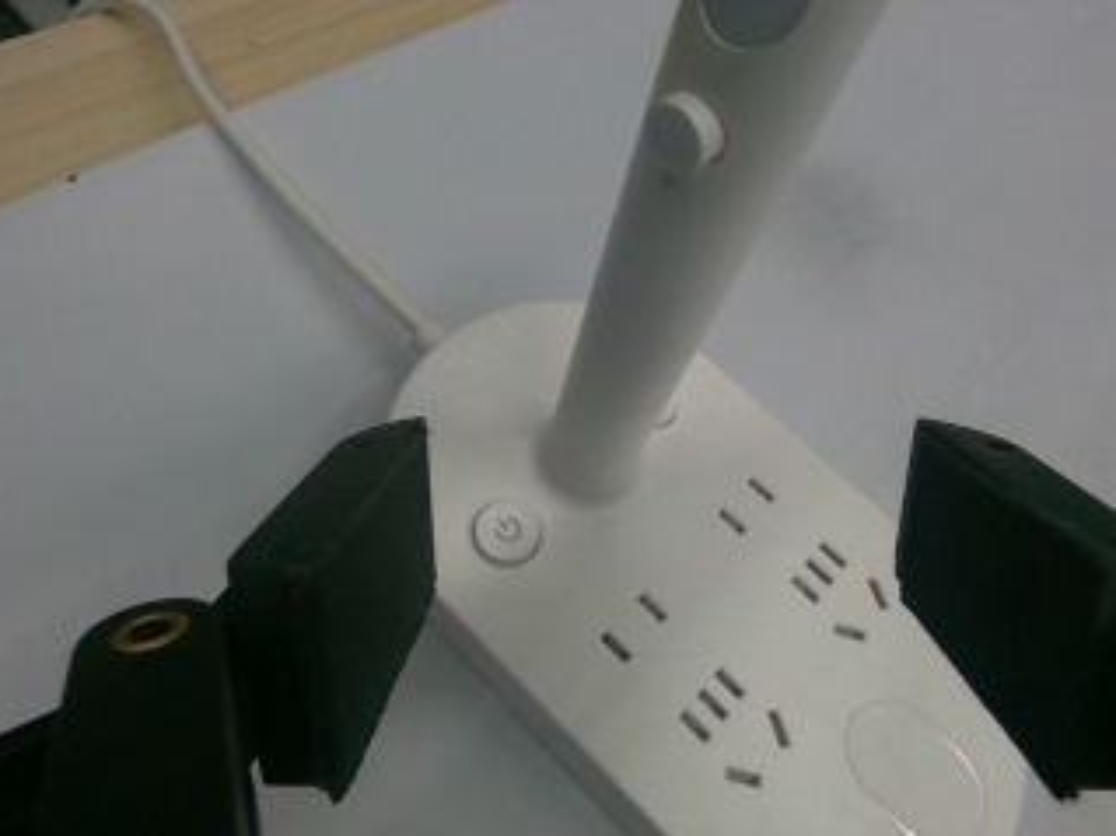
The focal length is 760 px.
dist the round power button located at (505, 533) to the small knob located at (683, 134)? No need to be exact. 11 centimetres
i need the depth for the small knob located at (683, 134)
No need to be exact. 9 centimetres
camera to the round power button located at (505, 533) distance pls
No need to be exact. 17 centimetres
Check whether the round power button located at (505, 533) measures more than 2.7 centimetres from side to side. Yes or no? no
